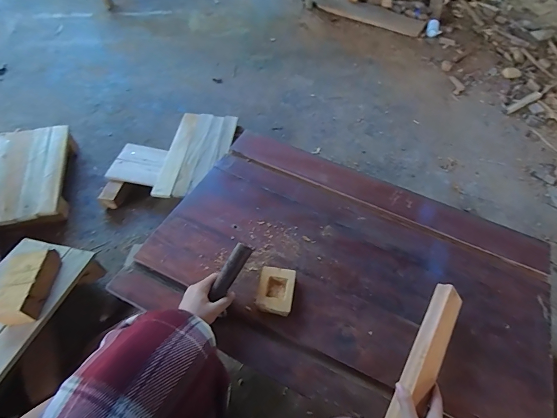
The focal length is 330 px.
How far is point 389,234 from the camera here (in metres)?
0.734

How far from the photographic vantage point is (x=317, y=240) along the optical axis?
28.39 inches

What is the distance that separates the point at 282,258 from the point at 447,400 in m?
0.382

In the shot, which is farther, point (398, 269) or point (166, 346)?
point (398, 269)

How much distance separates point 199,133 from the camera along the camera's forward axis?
1.054 m

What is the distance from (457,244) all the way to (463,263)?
55 mm

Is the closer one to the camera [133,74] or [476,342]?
[476,342]

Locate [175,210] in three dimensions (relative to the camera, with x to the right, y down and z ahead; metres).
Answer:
(-0.227, 0.004, 0.768)

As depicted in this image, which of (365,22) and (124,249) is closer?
(124,249)

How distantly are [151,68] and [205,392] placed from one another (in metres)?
1.389

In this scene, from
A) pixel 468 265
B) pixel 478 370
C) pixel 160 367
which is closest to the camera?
pixel 160 367

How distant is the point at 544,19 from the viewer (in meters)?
1.826

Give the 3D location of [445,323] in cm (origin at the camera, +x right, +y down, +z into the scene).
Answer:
(29.2, 20.0, 55.6)

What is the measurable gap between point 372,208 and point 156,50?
47.35 inches

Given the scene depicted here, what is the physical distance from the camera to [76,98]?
1.297 meters

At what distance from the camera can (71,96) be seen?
130.4cm

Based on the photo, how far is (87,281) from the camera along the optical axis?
811mm

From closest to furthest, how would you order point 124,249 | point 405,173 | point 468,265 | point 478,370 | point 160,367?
1. point 160,367
2. point 478,370
3. point 468,265
4. point 124,249
5. point 405,173

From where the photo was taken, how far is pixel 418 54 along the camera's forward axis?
153.4 cm

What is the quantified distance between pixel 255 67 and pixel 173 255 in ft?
3.386

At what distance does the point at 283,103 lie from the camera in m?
1.290

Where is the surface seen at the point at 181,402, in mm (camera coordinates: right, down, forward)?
(-81, 164, 290)

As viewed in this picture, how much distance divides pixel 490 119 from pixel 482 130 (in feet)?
0.294
